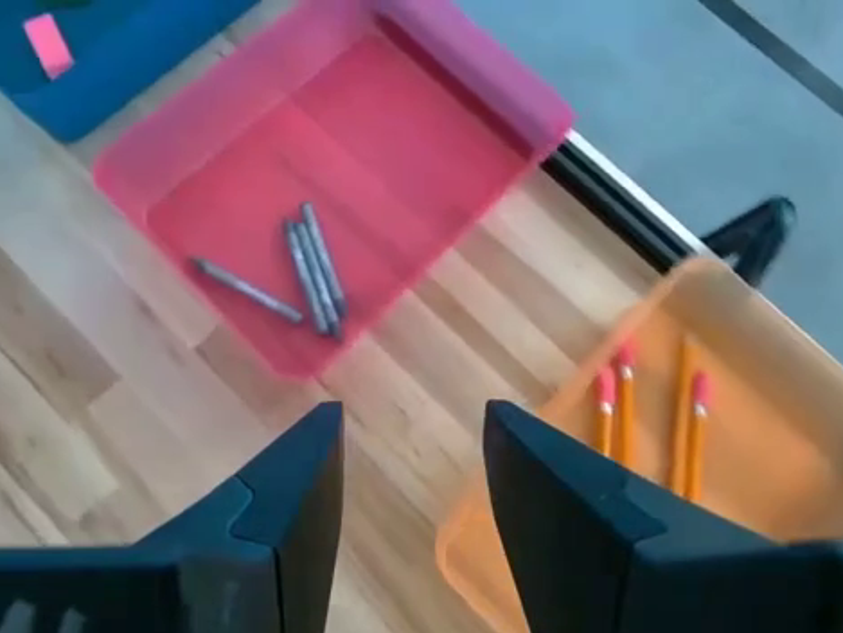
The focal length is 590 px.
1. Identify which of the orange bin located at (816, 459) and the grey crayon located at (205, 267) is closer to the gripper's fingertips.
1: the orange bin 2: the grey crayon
2: the grey crayon
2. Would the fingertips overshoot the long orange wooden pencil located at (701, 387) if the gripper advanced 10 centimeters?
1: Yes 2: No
2: No
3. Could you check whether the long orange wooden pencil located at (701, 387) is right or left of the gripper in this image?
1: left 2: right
2: right
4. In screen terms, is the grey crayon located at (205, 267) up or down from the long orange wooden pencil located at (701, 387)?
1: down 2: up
2: up
